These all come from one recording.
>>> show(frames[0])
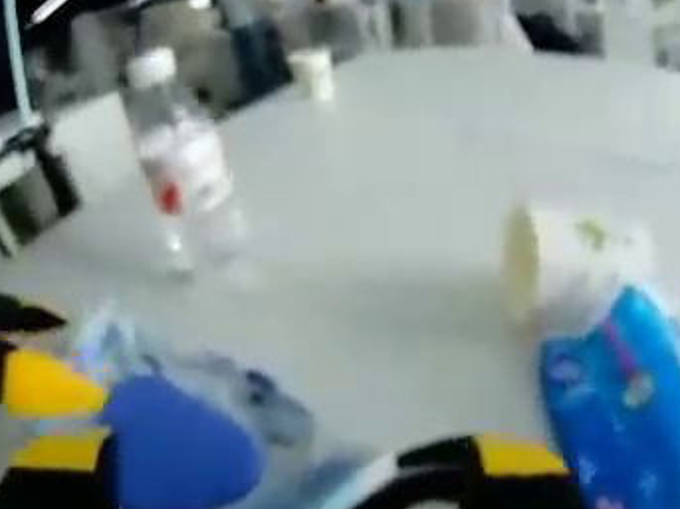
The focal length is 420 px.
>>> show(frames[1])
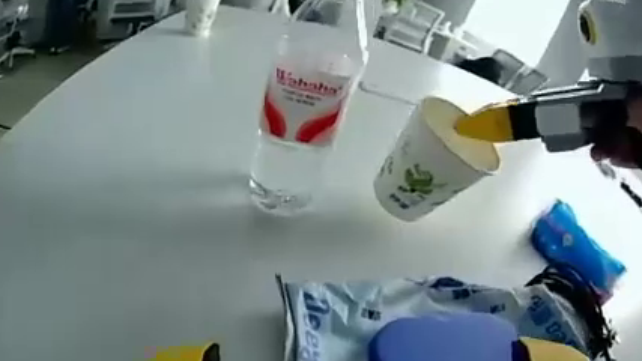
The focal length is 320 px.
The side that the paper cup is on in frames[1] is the right.
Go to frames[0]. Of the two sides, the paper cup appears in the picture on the right.
